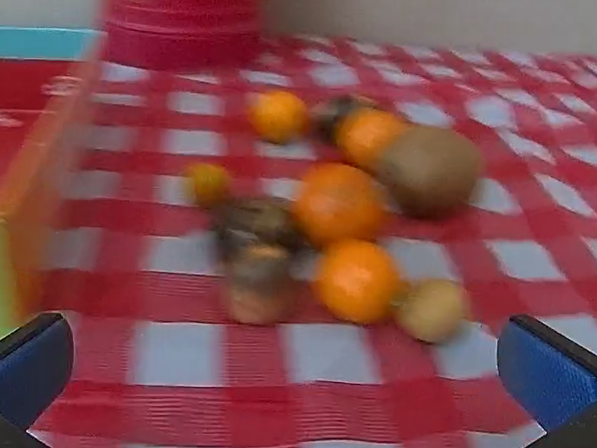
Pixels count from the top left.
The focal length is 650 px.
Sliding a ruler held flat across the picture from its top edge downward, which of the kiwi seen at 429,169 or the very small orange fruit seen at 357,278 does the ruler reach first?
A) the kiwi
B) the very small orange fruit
A
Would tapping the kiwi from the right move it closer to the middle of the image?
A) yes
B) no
A
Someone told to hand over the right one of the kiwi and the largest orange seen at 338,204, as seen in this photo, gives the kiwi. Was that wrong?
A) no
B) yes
A
